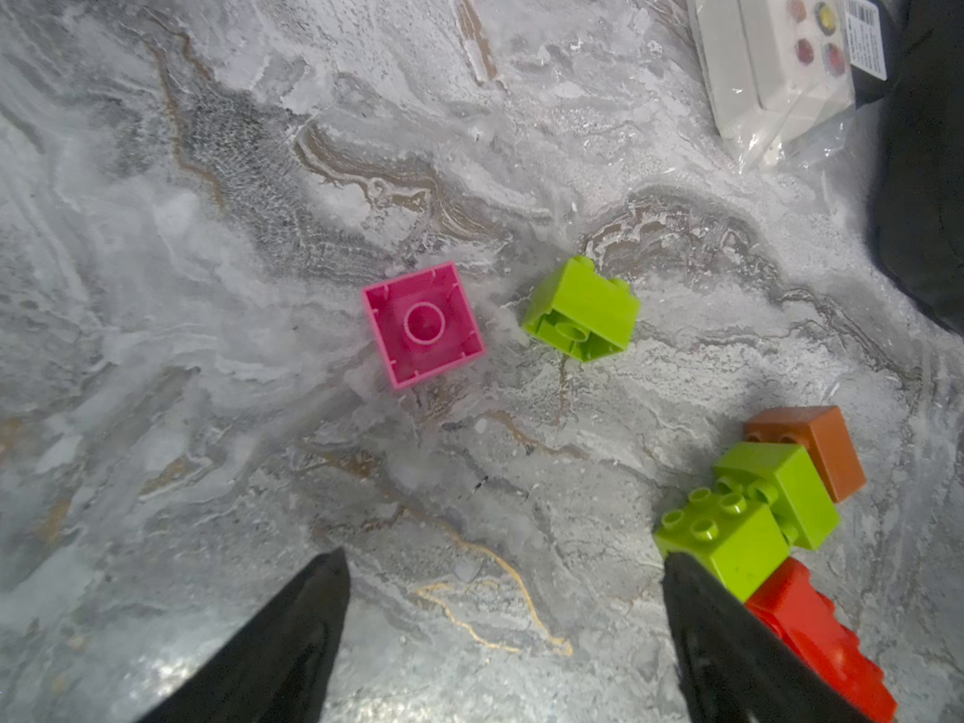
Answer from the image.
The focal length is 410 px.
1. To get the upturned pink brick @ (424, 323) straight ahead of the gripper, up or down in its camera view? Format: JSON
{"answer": "up"}
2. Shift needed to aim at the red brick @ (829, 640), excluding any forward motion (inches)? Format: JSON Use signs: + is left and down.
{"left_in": -4.7, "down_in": 2.8}
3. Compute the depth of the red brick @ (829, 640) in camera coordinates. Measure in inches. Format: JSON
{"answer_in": 6.0}
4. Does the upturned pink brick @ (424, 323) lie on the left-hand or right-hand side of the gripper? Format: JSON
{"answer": "left"}
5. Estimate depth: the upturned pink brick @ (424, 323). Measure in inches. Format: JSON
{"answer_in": 5.5}
